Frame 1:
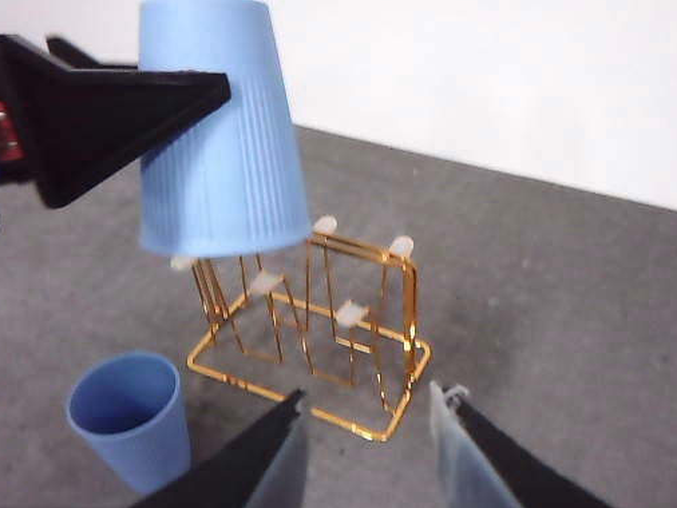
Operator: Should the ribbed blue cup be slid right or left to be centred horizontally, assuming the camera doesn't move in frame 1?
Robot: Right.
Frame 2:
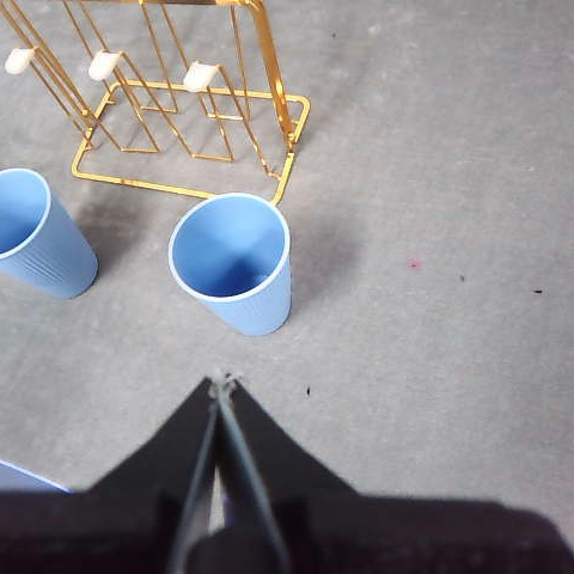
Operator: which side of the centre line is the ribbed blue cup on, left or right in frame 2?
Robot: Left.
